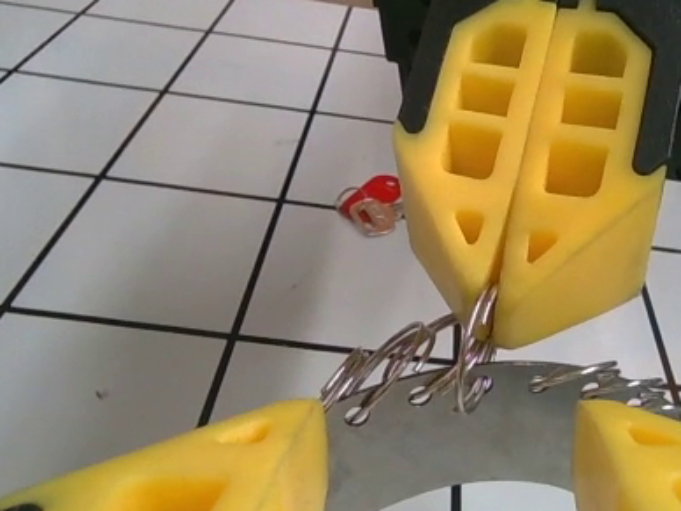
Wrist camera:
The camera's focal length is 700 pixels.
- The red-headed key near [372, 204] is how far from the camera? Tell me briefly.
- About 38.7 cm from the camera.
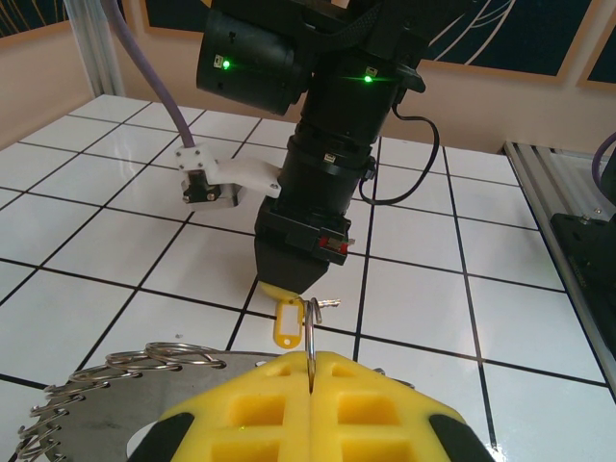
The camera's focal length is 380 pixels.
- The yellow key tag near [286, 322] is how far from the camera? Tell me briefly.
- About 32.1 cm from the camera.
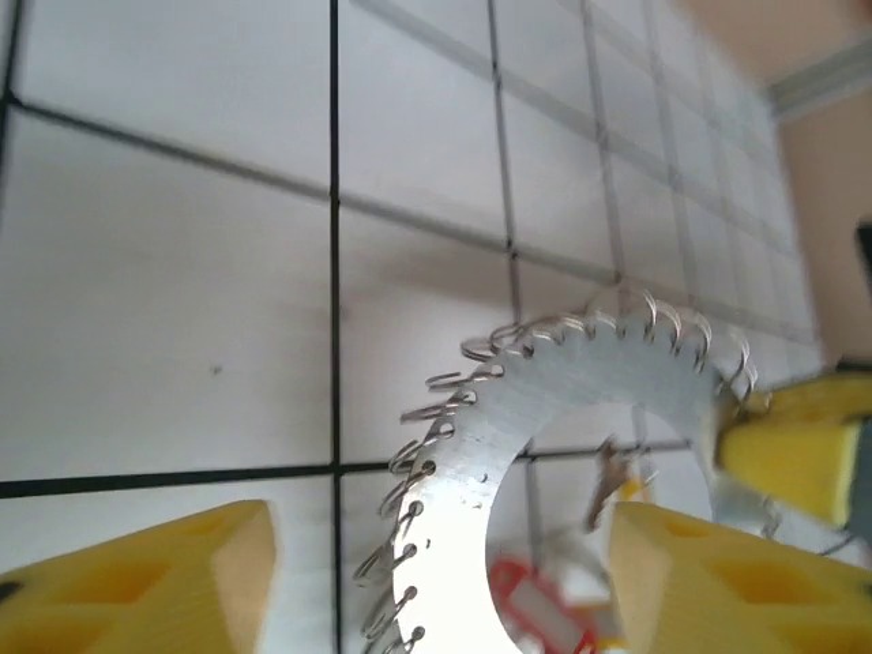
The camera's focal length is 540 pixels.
- The red tag near [523, 601] is how far from the camera? Tell me briefly.
- About 22.0 cm from the camera.
